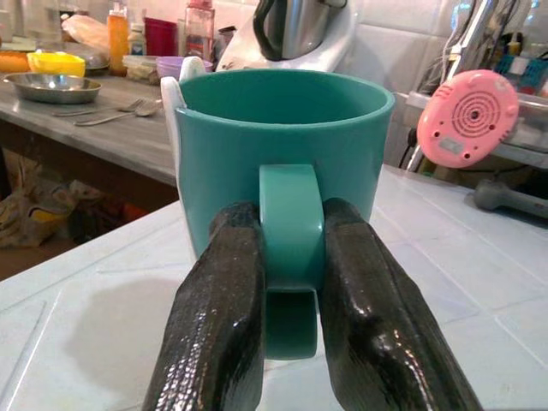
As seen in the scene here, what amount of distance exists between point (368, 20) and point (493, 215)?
66.1cm

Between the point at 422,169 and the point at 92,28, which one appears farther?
the point at 92,28

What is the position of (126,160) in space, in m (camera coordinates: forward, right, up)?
(0.466, -0.200, 0.053)

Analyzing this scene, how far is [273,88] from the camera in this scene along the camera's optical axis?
0.168 m

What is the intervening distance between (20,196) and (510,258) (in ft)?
4.551

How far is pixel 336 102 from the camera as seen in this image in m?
0.162

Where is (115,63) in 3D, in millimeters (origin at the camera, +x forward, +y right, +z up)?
(953, -440, 374)

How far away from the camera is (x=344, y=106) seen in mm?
160

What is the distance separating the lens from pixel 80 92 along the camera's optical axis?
0.627 metres

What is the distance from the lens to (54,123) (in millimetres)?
529

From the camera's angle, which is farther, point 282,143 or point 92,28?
point 92,28

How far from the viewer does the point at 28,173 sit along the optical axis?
120.8 centimetres

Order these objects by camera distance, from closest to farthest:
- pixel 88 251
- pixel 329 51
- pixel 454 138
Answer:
pixel 88 251
pixel 454 138
pixel 329 51

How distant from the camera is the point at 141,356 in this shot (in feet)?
0.617

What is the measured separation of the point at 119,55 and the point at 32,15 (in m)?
0.370

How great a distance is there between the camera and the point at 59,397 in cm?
16.1

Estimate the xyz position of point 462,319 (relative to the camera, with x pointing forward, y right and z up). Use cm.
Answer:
(26.8, 14.5, -9.3)

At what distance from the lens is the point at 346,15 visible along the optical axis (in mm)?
798

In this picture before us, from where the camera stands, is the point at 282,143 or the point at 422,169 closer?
the point at 282,143

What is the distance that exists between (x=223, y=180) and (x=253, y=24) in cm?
73.5

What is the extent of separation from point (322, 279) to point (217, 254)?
0.025m

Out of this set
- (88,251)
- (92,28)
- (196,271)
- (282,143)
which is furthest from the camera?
(92,28)

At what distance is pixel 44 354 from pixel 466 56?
2.043 ft
